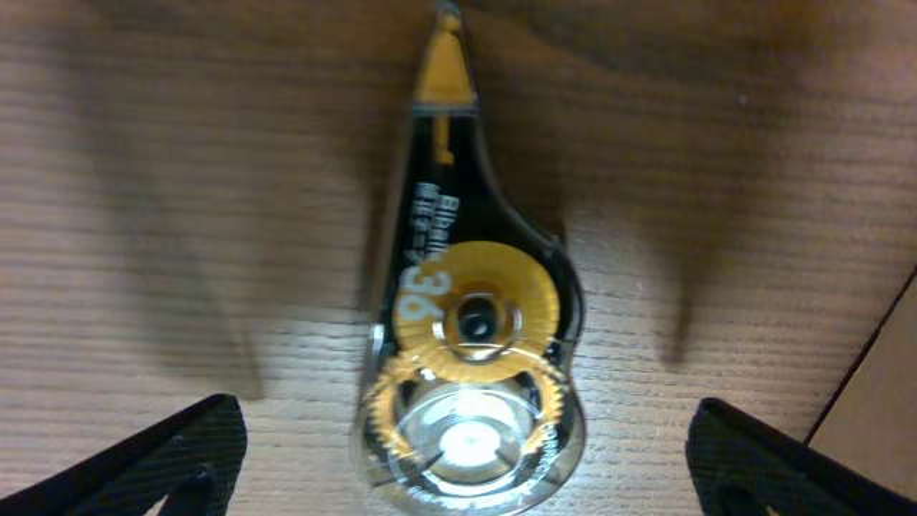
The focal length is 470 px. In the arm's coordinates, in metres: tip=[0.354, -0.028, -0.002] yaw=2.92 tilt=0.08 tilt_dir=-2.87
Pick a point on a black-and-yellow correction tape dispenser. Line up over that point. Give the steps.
Black-and-yellow correction tape dispenser: at (466, 330)
Spot straight below the gripper: (458, 423)
Error right in the picture ≈ 0.001 m
Error up in the picture ≈ 0.026 m
Picture right, in the arm's axes = (cos(yaw), sin(yaw)) = (cos(2.92), sin(2.92)) = (-0.976, 0.220)
Picture up, in the arm's axes = (-sin(yaw), cos(yaw)) = (-0.220, -0.976)
Move = error right · picture right + error up · picture up = 0.001 · (-0.976, 0.220) + 0.026 · (-0.220, -0.976) = (-0.007, -0.025) m
New position = tip + move = (0.354, -0.028) + (-0.007, -0.025) = (0.347, -0.053) m
Length of the move = √((-0.007)² + (-0.025)²) = 0.026 m
Already lined up (within 0.02 m)? 0.026 ≥ 0.02, so no
